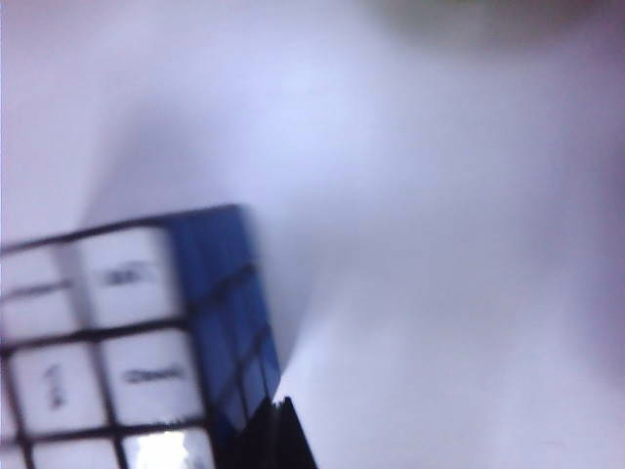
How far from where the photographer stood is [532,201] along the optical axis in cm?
13.0

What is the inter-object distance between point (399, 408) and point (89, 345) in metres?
0.095

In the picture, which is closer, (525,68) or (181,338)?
(181,338)

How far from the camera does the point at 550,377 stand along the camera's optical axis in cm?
13.5

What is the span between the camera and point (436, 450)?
14.1cm

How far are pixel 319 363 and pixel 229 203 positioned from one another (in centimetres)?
5.8

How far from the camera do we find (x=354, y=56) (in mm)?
130

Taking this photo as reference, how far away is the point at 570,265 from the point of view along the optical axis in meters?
0.131

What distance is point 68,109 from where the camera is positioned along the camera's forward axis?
13.9 cm

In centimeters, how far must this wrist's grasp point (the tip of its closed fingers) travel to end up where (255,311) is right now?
3.7

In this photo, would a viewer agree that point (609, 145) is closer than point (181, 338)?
No

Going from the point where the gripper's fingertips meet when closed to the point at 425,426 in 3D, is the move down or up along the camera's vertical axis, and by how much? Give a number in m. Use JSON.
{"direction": "down", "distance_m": 0.024}

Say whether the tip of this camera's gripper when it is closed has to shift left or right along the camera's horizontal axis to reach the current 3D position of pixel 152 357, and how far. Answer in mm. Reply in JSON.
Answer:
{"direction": "left", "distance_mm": 22}

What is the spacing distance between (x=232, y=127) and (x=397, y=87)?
0.051 m

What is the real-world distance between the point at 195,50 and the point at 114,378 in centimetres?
9.6

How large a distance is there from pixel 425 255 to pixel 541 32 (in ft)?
0.230

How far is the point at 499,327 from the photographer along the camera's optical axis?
0.442 feet

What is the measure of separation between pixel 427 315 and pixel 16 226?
135 millimetres

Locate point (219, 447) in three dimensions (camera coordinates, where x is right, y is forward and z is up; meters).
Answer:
(-0.019, 0.086, -0.041)

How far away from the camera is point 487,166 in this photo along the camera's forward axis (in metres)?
0.130

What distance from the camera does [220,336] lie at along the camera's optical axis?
98 mm

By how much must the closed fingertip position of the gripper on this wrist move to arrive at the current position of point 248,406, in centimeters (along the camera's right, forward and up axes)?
(-0.7, 0.8, -0.3)

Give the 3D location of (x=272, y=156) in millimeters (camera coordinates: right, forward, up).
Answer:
(-14, 135, 23)

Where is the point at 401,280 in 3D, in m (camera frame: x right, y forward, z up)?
(0.026, 0.136, -0.015)
